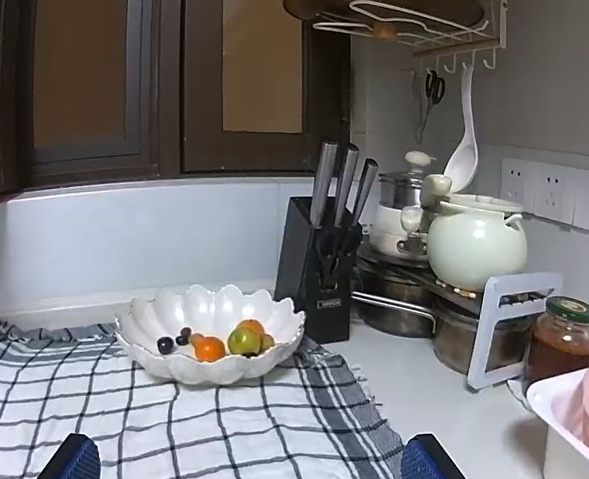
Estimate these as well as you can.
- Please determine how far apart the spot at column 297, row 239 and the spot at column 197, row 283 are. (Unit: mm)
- About 236 mm
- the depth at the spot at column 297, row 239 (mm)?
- About 706 mm
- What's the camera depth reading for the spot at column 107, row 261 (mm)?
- About 743 mm
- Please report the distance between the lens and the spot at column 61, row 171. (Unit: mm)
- About 801 mm
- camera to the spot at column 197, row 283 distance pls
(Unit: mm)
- About 819 mm
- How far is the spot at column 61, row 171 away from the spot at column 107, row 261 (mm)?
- About 238 mm
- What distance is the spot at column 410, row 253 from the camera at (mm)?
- About 738 mm
